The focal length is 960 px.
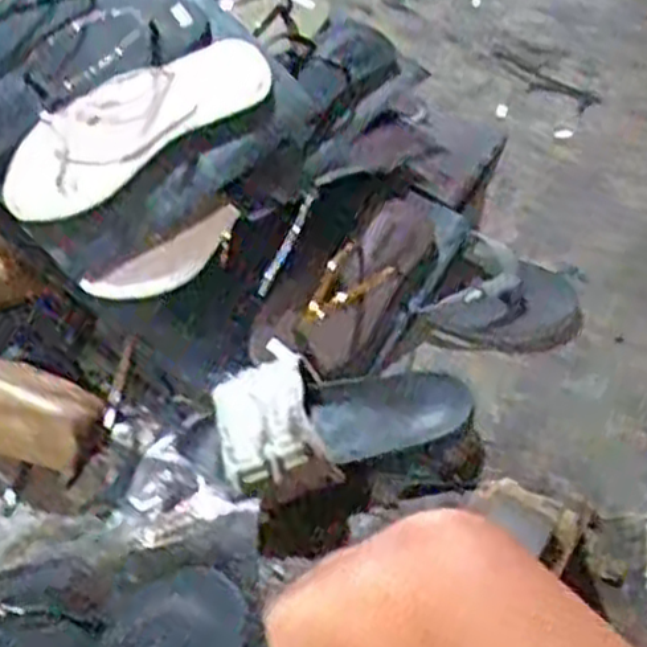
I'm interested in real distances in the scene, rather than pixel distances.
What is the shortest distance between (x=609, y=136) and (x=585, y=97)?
0.096 meters

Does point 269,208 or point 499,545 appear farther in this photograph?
point 269,208

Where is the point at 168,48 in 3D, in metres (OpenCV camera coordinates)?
(-0.140, -0.249, 0.879)

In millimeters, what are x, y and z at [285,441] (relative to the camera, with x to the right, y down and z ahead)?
(-30, 92, 748)

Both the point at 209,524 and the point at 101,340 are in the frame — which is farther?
the point at 101,340

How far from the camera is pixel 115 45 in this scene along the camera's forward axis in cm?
87.0

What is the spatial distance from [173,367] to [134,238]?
0.120m

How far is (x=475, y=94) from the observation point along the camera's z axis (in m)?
1.207

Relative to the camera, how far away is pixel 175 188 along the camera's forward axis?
866mm

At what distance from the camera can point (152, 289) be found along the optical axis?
0.861 meters

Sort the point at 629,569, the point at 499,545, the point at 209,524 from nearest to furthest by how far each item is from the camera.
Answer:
the point at 499,545 < the point at 209,524 < the point at 629,569

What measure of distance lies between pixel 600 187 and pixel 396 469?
587 millimetres

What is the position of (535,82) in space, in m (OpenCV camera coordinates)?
(0.271, -0.308, 1.221)

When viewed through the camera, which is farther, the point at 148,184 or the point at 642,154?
the point at 642,154

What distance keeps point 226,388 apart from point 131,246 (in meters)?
0.163

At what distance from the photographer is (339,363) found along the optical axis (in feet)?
2.761

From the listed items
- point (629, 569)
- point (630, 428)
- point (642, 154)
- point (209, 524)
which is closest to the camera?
point (209, 524)

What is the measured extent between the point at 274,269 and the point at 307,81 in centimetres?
18.6

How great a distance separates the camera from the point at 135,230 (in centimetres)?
85.9

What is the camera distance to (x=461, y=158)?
1.070 metres

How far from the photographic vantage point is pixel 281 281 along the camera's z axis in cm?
86.2

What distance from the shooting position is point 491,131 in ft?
3.835

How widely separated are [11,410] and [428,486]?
337 mm
